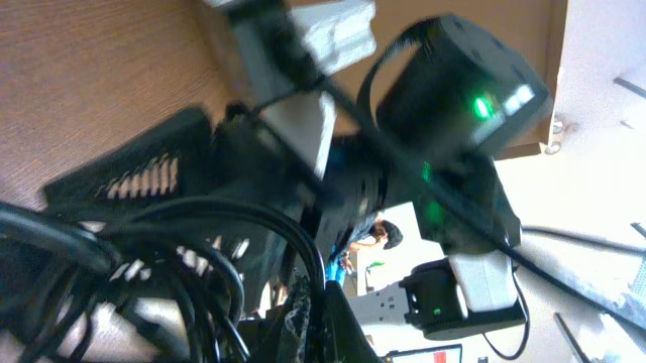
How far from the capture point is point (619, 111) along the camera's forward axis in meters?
2.635

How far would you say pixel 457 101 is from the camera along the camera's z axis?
154 millimetres

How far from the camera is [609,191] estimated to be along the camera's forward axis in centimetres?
292.8

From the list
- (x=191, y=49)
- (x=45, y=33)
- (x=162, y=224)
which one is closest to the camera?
(x=162, y=224)

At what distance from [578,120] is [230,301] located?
3403 mm

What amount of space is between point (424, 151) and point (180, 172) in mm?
127

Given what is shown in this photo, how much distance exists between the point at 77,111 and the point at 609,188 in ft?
12.556

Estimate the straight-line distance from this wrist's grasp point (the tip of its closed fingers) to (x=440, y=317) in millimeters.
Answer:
378

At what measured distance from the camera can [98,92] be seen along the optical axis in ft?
1.405

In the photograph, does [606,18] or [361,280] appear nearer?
[606,18]

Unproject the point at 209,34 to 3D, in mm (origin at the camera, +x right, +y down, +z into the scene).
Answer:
(-271, -349, 773)

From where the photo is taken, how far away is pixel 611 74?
248.5 centimetres

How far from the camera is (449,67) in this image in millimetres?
149

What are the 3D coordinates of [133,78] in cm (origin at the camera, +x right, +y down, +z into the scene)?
(-29.1, -15.9, 49.8)

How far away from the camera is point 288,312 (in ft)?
0.238

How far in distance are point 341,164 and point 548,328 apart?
5.103 m

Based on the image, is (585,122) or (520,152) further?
(585,122)

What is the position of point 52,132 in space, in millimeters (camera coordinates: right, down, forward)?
(-299, -54, 358)

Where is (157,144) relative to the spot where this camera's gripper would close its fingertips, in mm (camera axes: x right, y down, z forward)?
(-76, -51, 56)

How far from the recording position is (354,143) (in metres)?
0.189

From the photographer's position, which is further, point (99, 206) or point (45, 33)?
point (45, 33)

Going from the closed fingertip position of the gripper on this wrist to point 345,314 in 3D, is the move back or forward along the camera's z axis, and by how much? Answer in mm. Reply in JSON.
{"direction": "back", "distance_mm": 23}

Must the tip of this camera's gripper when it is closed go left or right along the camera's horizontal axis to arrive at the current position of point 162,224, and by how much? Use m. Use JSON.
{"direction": "left", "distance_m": 0.056}

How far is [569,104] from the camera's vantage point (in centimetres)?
263.5

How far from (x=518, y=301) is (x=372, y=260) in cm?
283.6

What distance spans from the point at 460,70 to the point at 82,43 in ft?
1.571

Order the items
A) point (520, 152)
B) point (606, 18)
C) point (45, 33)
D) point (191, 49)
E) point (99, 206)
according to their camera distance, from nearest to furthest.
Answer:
point (99, 206) → point (45, 33) → point (191, 49) → point (520, 152) → point (606, 18)
